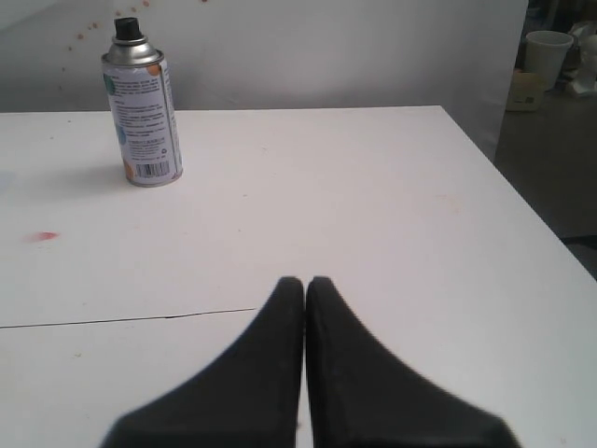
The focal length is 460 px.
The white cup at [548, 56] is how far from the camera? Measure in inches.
110
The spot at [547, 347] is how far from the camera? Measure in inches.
13
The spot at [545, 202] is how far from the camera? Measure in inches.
75
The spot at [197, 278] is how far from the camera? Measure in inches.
15
